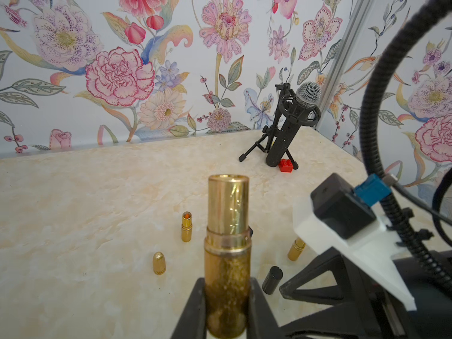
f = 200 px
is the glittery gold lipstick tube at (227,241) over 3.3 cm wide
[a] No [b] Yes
a
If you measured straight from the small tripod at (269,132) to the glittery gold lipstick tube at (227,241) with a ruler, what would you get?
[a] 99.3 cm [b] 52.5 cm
b
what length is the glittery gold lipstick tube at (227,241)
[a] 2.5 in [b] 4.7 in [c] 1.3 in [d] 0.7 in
a
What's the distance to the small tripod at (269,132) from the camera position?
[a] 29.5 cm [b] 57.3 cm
b
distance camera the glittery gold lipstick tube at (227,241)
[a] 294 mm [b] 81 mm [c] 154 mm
b
